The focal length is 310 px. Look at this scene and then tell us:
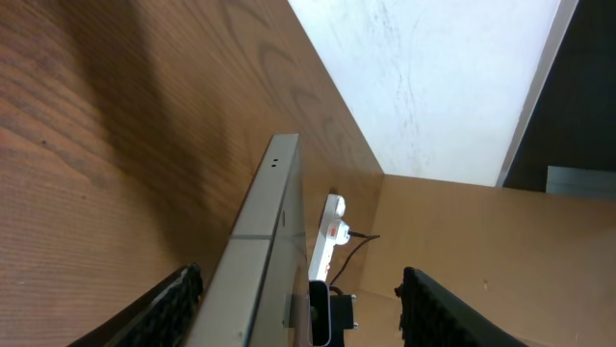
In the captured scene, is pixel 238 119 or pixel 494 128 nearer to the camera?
pixel 238 119

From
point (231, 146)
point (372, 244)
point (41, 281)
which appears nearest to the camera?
point (41, 281)

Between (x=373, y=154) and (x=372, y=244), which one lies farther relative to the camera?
(x=372, y=244)

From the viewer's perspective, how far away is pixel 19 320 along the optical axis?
0.235 m

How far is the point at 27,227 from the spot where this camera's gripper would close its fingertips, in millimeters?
250

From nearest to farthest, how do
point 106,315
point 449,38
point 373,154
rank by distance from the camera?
point 106,315 < point 449,38 < point 373,154

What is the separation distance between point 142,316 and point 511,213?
108.3 cm

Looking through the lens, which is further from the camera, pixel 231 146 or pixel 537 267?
pixel 537 267

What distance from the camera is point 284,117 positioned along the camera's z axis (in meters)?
0.517

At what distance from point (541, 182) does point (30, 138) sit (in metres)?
1.137

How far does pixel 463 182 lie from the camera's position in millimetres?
1021

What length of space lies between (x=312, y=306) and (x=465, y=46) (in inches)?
18.17

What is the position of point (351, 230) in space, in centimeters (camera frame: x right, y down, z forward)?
(12.1, 16.5, 91.0)

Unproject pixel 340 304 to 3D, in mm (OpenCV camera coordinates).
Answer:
(21, 90, 217)

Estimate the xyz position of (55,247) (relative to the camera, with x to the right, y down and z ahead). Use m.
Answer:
(-0.205, 0.059, 0.249)

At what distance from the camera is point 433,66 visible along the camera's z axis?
21.35 inches

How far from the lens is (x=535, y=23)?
41.4cm

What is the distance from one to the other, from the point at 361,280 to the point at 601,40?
2.766 feet

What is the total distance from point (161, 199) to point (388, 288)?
85.2 centimetres

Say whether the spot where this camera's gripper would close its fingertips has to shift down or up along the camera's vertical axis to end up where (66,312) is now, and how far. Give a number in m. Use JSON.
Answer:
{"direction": "down", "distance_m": 0.084}

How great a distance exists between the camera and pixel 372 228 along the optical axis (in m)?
1.083

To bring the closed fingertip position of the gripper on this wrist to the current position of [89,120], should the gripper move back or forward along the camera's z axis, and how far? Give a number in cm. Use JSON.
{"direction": "forward", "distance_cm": 16.3}

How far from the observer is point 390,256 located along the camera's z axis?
3.376 ft

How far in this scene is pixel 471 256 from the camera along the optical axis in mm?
936

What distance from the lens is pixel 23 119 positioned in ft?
0.724

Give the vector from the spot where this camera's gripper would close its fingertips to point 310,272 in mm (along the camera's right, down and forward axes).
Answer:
(1, 176, 574)

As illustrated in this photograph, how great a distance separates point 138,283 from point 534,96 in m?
0.711
